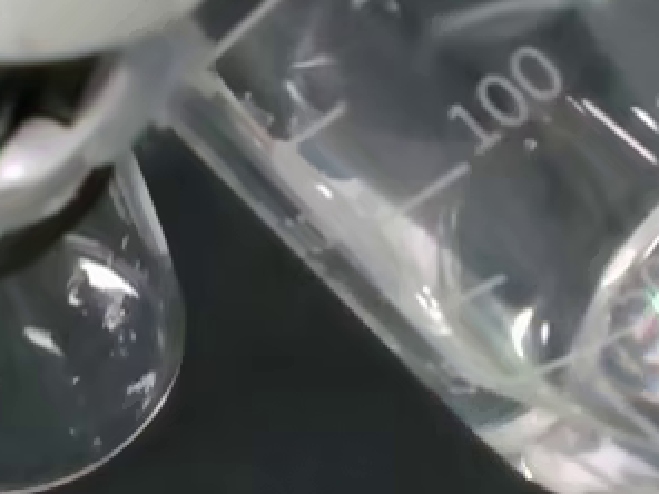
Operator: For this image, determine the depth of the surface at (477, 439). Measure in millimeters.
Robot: Around 242 millimeters
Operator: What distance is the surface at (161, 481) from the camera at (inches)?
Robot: Around 9.6 inches
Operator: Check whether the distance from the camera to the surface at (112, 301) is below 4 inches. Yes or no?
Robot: No
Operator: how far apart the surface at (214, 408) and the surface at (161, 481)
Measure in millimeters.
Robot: Around 17 millimeters
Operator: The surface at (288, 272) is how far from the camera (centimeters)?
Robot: Around 26.6 centimeters
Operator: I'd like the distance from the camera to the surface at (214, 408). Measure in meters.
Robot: Around 0.251 meters
